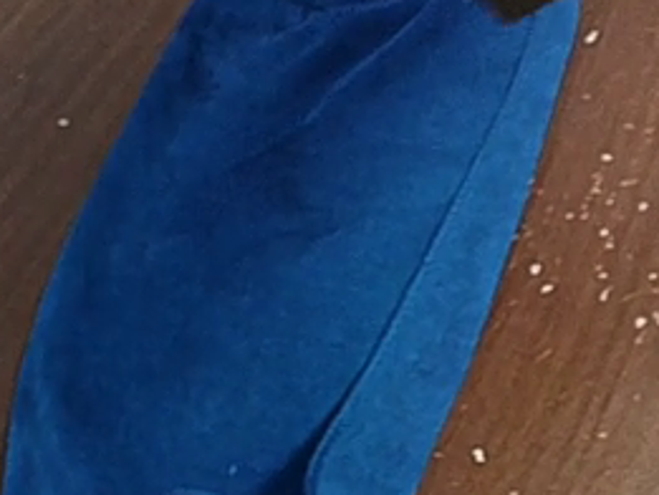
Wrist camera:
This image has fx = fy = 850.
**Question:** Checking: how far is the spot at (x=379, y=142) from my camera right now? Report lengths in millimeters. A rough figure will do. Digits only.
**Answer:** 386

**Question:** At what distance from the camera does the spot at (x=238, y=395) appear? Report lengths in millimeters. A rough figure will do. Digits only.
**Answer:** 327

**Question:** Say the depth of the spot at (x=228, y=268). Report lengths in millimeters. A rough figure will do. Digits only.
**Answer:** 360

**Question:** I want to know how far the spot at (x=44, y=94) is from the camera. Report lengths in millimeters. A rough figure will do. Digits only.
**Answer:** 440

